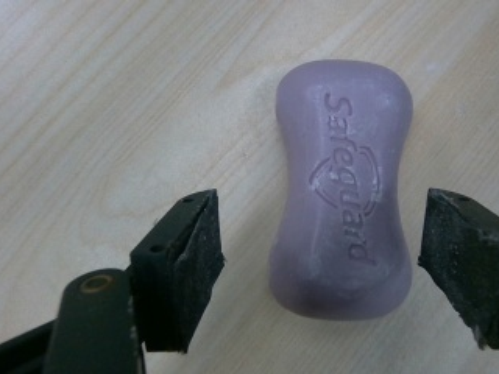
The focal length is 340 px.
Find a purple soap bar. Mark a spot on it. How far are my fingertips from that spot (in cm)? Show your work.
Where the fingertips would meet: pixel (325, 209), depth ≈ 11.4 cm
Purple soap bar: pixel (339, 261), depth ≈ 10.7 cm
Ahead = object depth - fingertip depth = 10.7 - 11.4 = -0.7 cm
Right of the fingertips ≈ 0.4 cm
Down from the fingertips ≈ 1.6 cm
Distance = sqrt(ahead^2 + right^2 + down^2) = sqrt((-0.7)^2 + 0.4^2 + 1.6^2) = 1.8 cm
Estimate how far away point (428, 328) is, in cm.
13.9
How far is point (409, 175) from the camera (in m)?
0.147
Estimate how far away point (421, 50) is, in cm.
15.4
